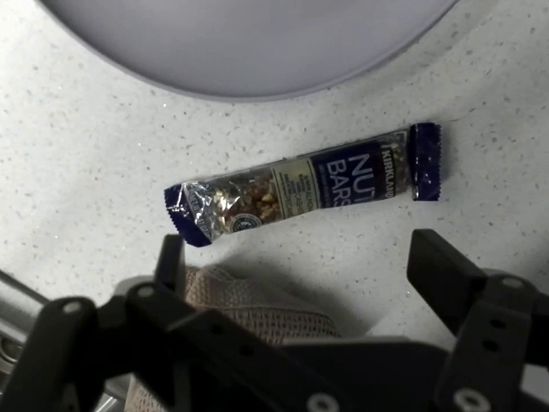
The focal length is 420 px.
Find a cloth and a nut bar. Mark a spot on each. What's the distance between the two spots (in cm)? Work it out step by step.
Cloth: pixel (277, 316), depth ≈ 24.4 cm
Nut bar: pixel (358, 172), depth ≈ 23.9 cm
Difference in the image plane ≈ 9.6 cm
Depth difference = 24.4 − 23.9 = 0.5 cm
Total distance = √(difference in the image plane² + depth difference²) = √(9.6² + 0.5²) = 9.6 cm
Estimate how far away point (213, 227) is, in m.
0.256
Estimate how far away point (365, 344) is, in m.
0.093
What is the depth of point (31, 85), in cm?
23.4
